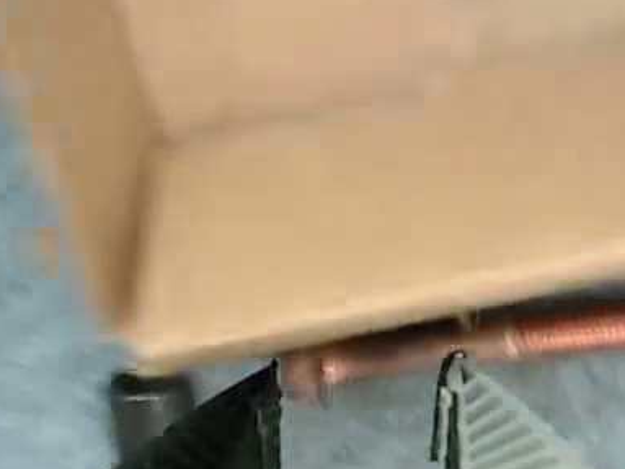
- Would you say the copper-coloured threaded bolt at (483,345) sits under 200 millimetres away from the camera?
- yes
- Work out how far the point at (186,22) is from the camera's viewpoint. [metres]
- Roughly 0.136 metres.
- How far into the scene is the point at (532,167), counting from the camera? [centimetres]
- About 10.8 centimetres from the camera.
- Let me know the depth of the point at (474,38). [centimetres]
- About 13.4 centimetres.
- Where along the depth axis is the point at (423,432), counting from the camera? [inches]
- About 6.3 inches from the camera.
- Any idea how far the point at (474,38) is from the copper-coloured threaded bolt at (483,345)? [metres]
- Close to 0.058 metres.
